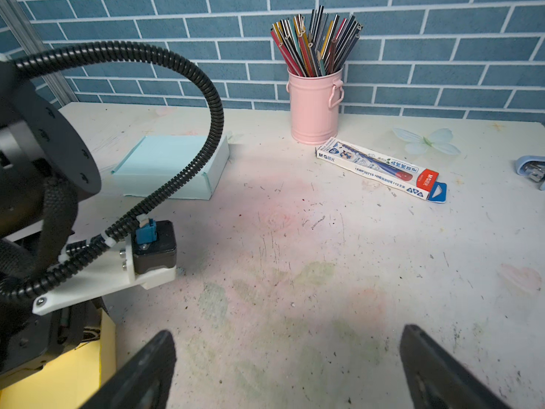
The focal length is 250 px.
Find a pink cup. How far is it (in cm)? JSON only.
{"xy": [314, 91], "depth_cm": 40.7}
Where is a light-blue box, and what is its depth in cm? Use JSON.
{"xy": [161, 155], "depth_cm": 40.9}
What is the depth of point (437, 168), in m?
0.406
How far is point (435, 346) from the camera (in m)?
0.080
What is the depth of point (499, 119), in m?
0.513
